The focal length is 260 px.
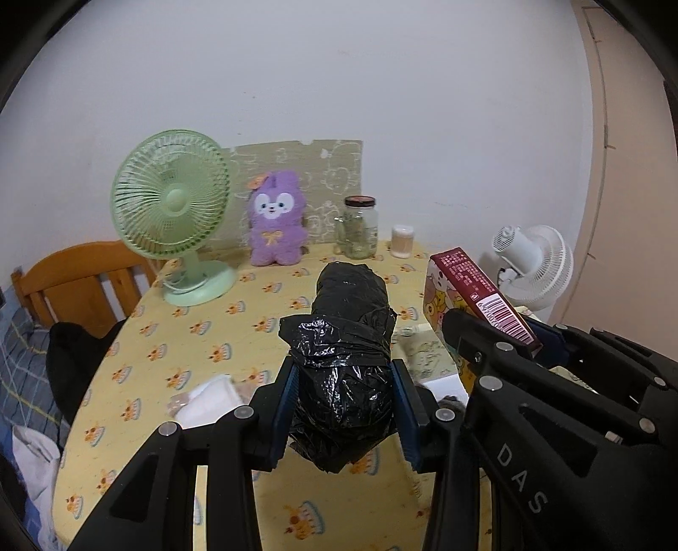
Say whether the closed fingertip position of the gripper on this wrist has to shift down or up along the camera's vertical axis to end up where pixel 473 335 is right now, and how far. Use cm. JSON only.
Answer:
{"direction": "up", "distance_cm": 1.8}

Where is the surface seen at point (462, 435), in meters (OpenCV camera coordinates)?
(0.034, 0.039, 0.060)

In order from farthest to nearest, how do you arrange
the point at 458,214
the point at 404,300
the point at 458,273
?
the point at 458,214
the point at 404,300
the point at 458,273

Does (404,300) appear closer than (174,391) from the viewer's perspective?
No

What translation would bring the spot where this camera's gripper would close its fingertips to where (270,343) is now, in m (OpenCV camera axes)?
(-0.104, 0.034, 0.238)

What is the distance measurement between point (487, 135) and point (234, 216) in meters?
0.772

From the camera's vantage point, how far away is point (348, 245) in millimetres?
604

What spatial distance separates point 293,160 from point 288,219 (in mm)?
164

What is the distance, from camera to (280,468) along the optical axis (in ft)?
0.694

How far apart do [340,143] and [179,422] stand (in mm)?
645

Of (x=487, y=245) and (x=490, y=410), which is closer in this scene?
(x=490, y=410)

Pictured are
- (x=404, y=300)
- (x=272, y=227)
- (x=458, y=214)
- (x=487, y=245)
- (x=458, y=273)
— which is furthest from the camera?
(x=487, y=245)

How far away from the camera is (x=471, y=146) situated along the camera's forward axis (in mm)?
608

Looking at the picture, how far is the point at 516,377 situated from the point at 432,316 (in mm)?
86

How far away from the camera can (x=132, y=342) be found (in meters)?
0.348

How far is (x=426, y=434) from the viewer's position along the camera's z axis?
0.219 feet

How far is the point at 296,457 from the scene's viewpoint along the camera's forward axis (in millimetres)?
223

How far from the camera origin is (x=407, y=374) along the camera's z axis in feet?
0.327

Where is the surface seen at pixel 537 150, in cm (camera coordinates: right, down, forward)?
(69.4, -51.8, 62.1)

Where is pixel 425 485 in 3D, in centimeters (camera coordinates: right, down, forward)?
(6.8, 15.4, 16.4)

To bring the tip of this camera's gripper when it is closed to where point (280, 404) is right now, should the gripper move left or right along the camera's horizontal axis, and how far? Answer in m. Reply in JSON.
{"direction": "left", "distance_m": 0.020}

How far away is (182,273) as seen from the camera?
1.602 feet

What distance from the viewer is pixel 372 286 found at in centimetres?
13.9

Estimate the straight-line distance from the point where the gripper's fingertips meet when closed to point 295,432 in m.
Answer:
0.043

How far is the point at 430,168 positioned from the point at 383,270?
0.344 meters

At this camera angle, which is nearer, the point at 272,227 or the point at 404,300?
the point at 404,300

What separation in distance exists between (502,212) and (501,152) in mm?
209
